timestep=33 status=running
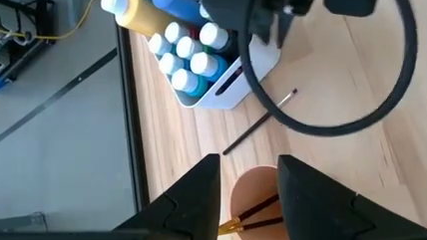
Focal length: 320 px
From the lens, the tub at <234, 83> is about 0.4 metres away.
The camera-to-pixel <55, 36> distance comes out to 2.7 metres.
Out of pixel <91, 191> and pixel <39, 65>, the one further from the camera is pixel <39, 65>.
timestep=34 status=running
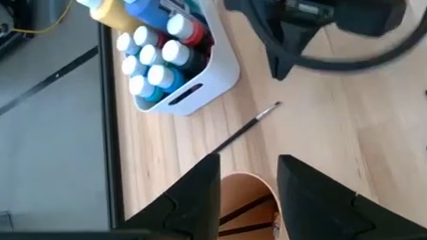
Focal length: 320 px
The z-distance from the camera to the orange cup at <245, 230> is 0.3 metres.
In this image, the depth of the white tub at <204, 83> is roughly 0.4 metres.
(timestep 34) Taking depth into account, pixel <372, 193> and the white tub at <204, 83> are 0.2 metres apart.
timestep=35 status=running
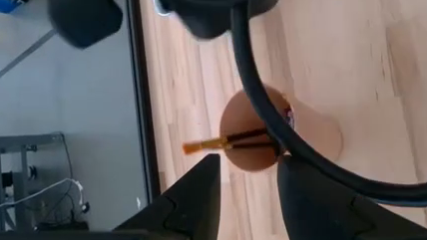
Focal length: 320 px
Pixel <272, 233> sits 0.4 metres from the camera.
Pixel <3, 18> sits 3.6 metres from the camera.
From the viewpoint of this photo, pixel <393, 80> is 0.3 metres away.
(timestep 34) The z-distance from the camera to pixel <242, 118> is 0.4 metres.
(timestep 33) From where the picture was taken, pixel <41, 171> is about 2.6 metres away.
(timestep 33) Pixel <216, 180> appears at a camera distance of 0.1 metres.
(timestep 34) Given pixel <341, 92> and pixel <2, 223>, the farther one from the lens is pixel <2, 223>.
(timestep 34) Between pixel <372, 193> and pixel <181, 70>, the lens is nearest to pixel <372, 193>.
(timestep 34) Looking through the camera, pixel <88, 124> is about 2.1 metres away.
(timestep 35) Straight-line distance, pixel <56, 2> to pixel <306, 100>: 0.3 metres.
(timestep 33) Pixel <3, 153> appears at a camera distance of 3.2 metres.
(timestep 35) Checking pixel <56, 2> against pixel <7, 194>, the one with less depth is pixel <56, 2>.
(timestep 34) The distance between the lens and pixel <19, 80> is 2.7 metres.
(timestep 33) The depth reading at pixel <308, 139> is 0.4 metres.
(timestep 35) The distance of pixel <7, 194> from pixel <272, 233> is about 2.8 metres.
